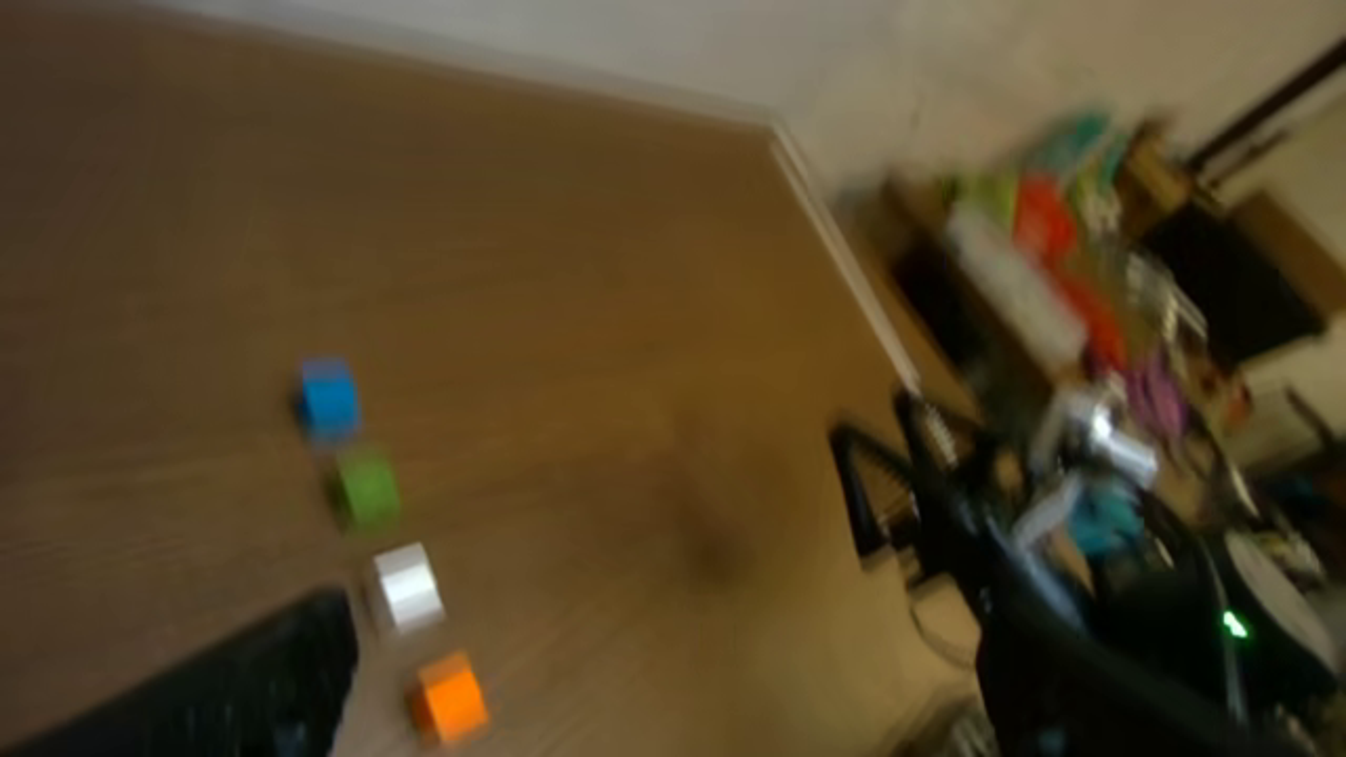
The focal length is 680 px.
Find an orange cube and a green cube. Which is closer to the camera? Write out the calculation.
Orange cube: at (451, 715), depth ≈ 34.8 cm
Green cube: at (366, 480), depth ≈ 40.9 cm
Comparison: 34.8 < 40.9
Closer: orange cube
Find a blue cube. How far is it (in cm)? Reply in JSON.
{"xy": [329, 385], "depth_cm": 42.4}
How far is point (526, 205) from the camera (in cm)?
67.3
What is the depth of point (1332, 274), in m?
1.78
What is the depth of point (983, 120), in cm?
128.3
